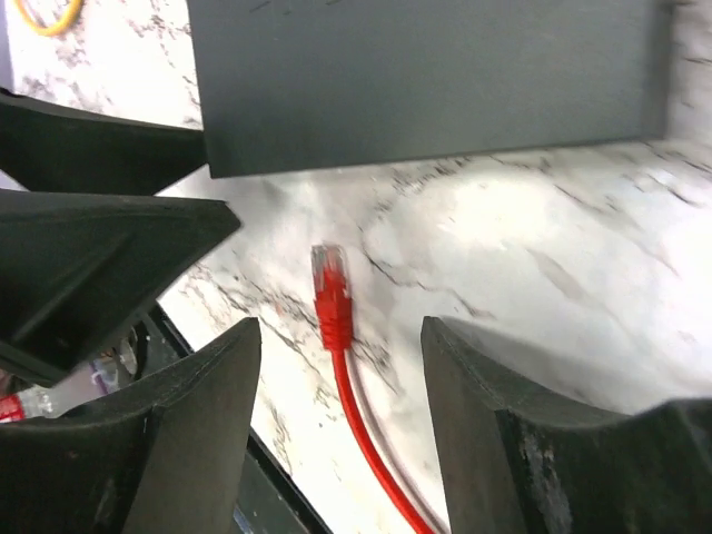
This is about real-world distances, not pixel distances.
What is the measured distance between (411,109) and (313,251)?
90mm

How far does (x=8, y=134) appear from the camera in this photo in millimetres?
170

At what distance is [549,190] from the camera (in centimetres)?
11.7

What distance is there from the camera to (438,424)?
116 mm

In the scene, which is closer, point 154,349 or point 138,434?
point 138,434

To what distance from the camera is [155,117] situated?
0.860 ft

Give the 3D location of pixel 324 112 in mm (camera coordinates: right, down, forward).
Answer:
(-11, -47, 132)

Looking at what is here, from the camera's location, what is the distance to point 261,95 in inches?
5.90

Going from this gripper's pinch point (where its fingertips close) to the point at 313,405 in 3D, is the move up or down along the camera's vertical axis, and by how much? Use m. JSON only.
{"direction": "down", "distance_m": 0.047}

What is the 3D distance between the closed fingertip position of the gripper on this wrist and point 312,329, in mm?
54

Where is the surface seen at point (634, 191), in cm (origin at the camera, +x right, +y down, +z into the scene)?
(6.6, -1.9, 10.4)

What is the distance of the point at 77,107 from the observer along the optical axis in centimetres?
35.0

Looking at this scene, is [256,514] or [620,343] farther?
[256,514]

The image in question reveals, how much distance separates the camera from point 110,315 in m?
0.156

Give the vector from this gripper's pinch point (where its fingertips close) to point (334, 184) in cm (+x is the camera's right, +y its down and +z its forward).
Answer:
(-0.4, -5.3, 2.3)

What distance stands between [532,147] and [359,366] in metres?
0.118

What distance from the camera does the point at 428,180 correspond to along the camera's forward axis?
0.142 meters

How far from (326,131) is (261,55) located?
40 millimetres

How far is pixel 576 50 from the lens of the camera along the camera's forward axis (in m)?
0.084

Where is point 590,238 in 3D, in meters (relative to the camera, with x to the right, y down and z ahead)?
(0.060, -0.008, 0.113)

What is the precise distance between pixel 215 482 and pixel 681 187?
0.125 metres

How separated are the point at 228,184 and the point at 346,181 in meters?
0.084

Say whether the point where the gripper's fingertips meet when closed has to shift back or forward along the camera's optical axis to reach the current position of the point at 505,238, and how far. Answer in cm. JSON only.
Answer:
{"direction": "back", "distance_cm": 2.1}

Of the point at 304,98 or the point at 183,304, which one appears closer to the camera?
the point at 304,98

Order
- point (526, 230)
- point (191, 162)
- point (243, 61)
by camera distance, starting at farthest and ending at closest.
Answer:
point (191, 162), point (243, 61), point (526, 230)

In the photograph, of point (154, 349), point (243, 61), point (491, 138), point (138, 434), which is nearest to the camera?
point (138, 434)

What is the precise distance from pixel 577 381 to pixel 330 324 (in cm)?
9.2
